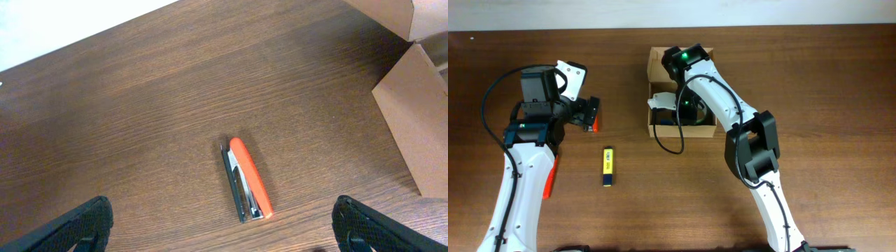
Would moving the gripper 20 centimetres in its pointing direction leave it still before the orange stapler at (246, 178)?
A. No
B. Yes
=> A
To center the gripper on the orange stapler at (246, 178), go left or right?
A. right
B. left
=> A
